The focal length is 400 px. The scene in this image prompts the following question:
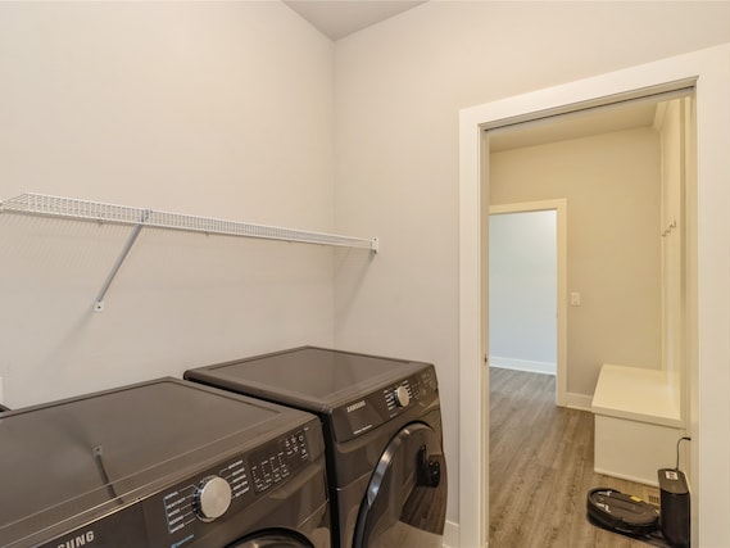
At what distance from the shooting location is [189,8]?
4.91ft

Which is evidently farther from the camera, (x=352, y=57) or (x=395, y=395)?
(x=352, y=57)

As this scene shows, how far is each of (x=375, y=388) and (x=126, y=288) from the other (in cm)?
89

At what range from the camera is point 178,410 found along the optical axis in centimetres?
102

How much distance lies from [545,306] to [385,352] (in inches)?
157

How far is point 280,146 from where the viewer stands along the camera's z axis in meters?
1.92

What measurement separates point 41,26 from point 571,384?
460cm

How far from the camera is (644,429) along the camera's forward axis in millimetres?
2679

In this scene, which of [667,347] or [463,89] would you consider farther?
[667,347]

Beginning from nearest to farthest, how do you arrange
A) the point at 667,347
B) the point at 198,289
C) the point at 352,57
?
1. the point at 198,289
2. the point at 352,57
3. the point at 667,347

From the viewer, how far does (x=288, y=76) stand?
197cm

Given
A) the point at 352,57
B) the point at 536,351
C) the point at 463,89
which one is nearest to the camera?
the point at 463,89

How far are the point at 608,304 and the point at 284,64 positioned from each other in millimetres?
3622

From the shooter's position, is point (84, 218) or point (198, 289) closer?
point (84, 218)

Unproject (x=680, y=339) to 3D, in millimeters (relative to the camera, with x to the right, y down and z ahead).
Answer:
(1890, 393, 2471)

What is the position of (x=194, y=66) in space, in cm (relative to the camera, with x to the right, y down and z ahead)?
(-67, -81, 152)

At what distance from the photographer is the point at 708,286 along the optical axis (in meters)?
1.37

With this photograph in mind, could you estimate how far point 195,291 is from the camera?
1.52 meters

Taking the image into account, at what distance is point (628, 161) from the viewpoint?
3812mm

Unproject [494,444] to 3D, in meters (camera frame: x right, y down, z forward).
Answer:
(1.00, 1.33, 3.13)

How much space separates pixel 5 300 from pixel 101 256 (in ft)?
0.90

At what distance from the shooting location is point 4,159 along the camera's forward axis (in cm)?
103

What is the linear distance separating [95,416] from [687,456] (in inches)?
116
